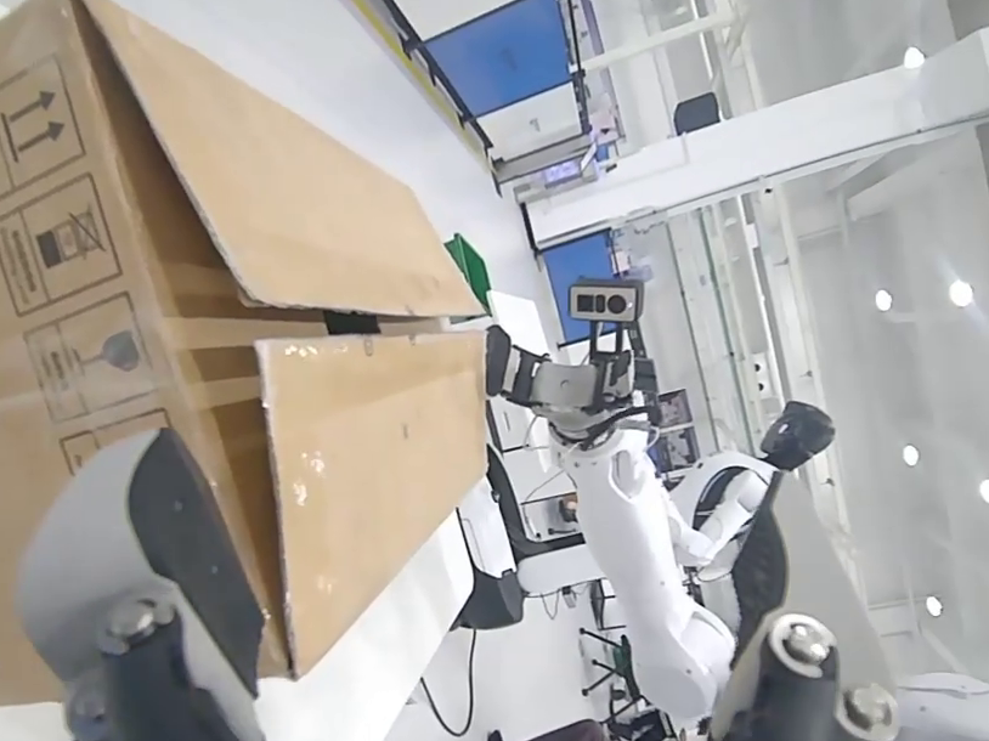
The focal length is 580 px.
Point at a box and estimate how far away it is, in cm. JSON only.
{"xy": [79, 239], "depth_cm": 18.5}
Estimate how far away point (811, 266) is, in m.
5.59
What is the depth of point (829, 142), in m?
4.35
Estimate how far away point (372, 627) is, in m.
0.58
